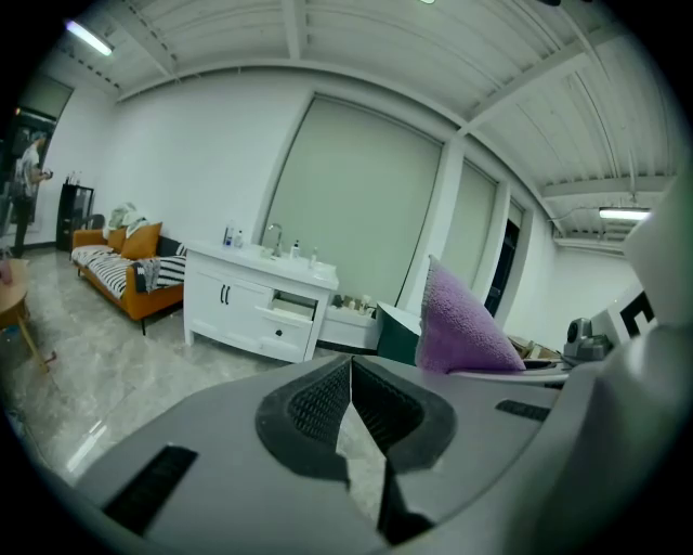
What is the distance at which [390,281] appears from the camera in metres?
1.69

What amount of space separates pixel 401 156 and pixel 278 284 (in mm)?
1690

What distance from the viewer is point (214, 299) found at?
0.86 metres

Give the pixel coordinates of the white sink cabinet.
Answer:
(255, 308)

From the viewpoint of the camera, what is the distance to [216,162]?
106.2 centimetres

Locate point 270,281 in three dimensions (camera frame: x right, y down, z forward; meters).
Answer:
(-0.451, 0.032, 0.892)

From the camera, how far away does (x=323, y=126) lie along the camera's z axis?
128.0 cm

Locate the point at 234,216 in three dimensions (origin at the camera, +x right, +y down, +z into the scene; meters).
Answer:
(-0.971, -0.509, 1.187)

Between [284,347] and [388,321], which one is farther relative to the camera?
[388,321]

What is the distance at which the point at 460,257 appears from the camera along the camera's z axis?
1.73m

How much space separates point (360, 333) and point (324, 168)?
5.290 feet

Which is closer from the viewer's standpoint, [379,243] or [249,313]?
[249,313]

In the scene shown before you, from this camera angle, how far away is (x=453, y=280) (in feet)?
0.43

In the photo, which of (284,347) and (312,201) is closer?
(284,347)

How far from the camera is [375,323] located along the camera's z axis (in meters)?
1.53

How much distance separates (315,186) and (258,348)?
1418 mm

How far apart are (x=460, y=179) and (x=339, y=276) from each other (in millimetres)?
1822

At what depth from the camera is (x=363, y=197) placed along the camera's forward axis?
58.13 inches
